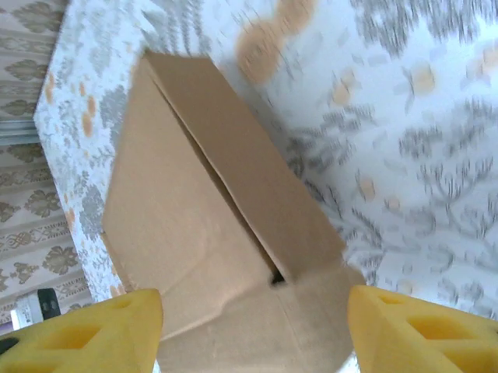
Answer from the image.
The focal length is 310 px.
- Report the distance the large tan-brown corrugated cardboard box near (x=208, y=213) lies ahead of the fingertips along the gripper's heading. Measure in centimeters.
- 8.3 cm.
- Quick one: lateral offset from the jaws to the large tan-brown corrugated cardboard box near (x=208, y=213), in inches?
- Left 1.0 in.
